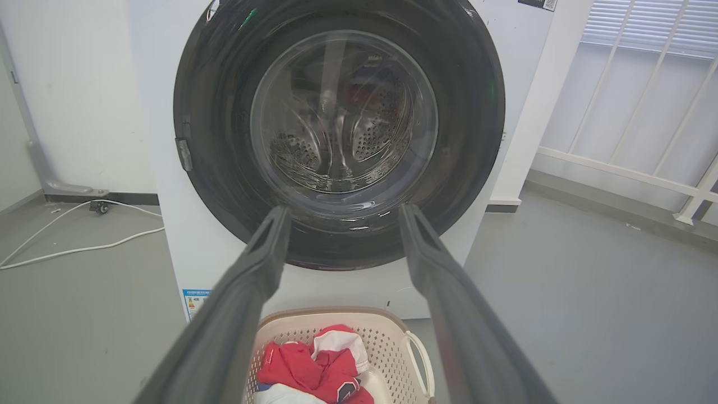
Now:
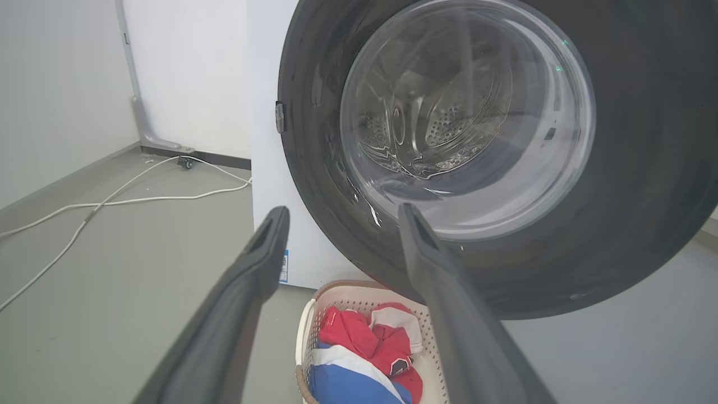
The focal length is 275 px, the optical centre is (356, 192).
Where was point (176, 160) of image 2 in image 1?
[87, 206]
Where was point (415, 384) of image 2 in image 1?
[366, 403]
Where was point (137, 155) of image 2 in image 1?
[41, 205]
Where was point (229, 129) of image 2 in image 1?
[148, 165]
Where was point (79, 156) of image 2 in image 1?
out of view
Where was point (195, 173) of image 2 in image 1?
[111, 217]
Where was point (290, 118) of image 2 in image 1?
[196, 152]
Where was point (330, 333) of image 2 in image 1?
[269, 372]
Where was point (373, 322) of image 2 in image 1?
[317, 350]
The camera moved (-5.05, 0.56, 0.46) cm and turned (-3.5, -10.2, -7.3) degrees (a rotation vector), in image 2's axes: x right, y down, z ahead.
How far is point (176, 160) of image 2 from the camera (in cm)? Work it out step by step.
Match in image 1: (87, 206)
Lens distortion: too large to triangulate
Depth ≈ 115.6 cm
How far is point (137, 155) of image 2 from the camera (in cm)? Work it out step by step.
Match in image 1: (41, 205)
Lens distortion: too large to triangulate
Depth ≈ 114.0 cm
